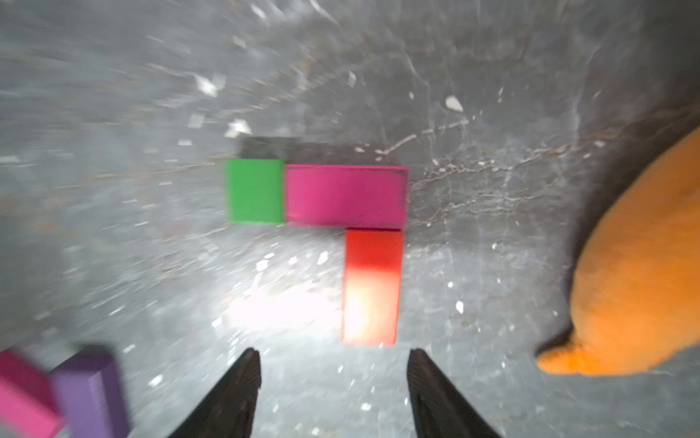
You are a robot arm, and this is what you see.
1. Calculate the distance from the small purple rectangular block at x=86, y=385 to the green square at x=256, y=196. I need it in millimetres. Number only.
162
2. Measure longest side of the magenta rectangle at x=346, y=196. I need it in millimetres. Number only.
59
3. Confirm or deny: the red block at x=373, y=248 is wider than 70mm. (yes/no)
no
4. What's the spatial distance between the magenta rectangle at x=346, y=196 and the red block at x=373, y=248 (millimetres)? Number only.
28
